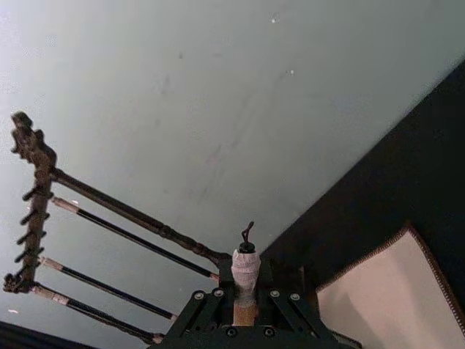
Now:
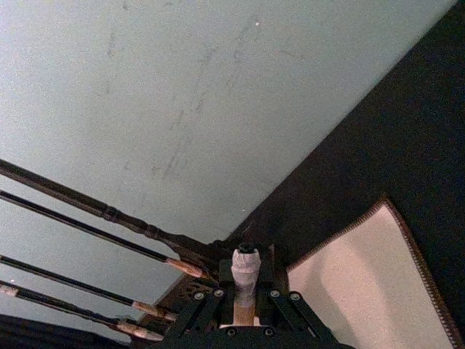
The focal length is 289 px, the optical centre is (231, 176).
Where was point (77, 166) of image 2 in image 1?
[121, 189]
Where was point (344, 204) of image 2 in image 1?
[370, 230]
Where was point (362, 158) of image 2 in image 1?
[386, 188]
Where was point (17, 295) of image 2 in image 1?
[67, 304]
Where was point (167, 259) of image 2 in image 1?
[211, 274]
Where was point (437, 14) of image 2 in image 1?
[450, 65]
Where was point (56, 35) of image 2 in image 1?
[120, 79]
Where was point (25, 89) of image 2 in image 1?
[87, 122]
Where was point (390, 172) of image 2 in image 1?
[412, 202]
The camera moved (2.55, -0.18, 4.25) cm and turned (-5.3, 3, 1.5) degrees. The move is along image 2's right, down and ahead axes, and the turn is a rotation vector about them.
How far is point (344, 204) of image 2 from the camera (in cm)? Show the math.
Same point in image 1: (370, 230)
Lens distortion: small
Corrected for the turn = (370, 230) rotated by (5.3, -3, -1.5) degrees = (351, 198)
Shift in x = 351 - 344 = 7 px, too small to triangulate
Depth by eye ≈ 29.4 cm
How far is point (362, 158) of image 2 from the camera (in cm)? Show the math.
Same point in image 1: (386, 188)
Lens distortion: small
Corrected for the turn = (386, 188) rotated by (5.3, -3, -1.5) degrees = (367, 158)
Shift in x = 367 - 362 = 5 px, too small to triangulate
Depth by eye ≈ 29.8 cm
